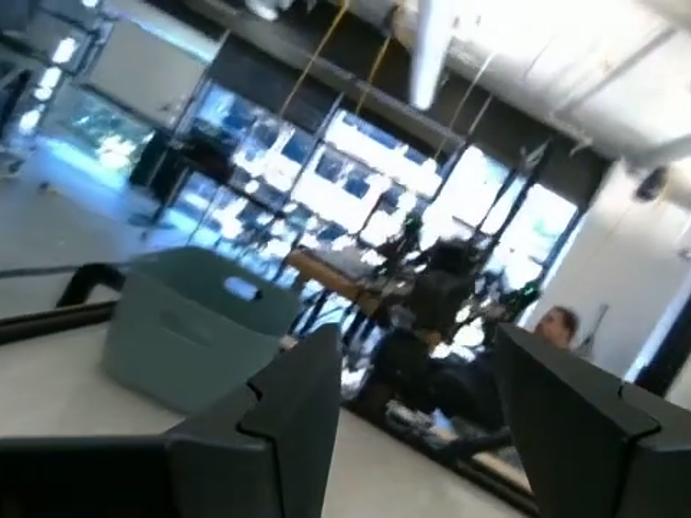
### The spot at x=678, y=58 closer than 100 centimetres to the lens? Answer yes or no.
No

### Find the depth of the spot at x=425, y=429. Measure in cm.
Around 77.5 centimetres.

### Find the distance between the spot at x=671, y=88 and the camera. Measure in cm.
Roughly 331.9 centimetres.

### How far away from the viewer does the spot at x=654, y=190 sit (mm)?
Close to 4167 millimetres.

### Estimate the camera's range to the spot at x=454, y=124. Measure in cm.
That's 424.5 centimetres.

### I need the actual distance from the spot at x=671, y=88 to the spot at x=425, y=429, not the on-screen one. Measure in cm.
It comes to 377.7 centimetres.

